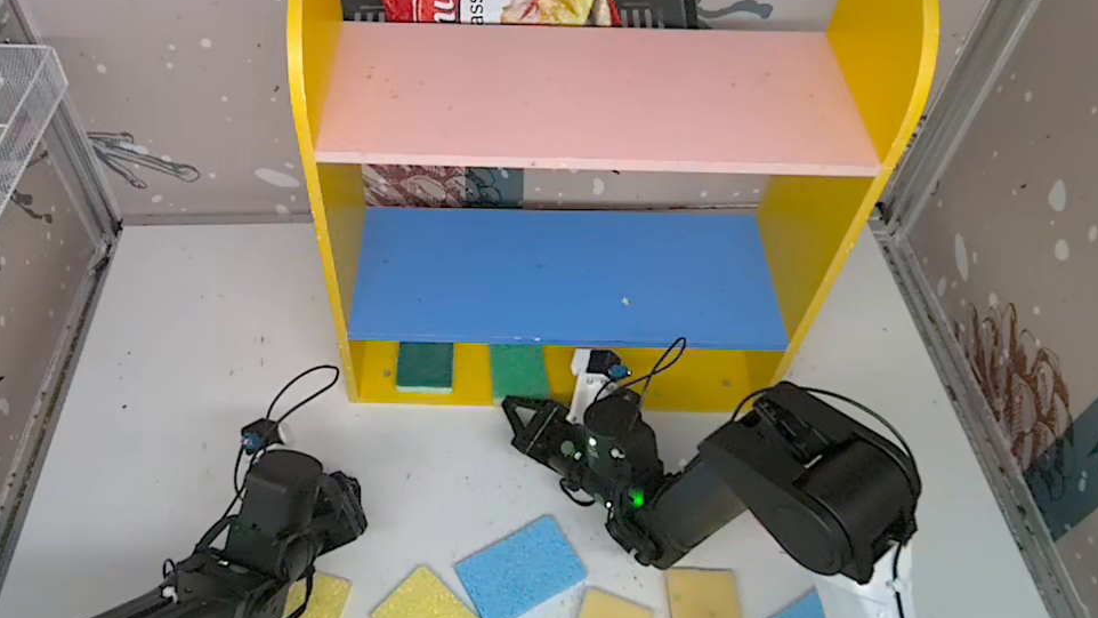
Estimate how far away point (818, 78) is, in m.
0.790
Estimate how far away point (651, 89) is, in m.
0.775
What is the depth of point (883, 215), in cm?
125.8
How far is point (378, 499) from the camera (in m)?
0.943
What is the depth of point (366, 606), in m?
0.863
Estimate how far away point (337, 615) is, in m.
0.861
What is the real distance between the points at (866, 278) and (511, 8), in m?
0.664
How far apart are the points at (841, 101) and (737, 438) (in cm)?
36.5
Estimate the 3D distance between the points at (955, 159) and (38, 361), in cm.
128.8
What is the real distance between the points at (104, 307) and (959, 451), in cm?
112.0
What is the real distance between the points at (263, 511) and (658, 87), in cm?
52.1
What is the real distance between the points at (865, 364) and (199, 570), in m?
0.842
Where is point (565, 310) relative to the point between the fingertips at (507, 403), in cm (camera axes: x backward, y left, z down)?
5.6, -6.3, -11.4
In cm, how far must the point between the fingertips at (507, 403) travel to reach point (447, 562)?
20.0
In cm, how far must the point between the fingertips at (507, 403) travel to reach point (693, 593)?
29.1
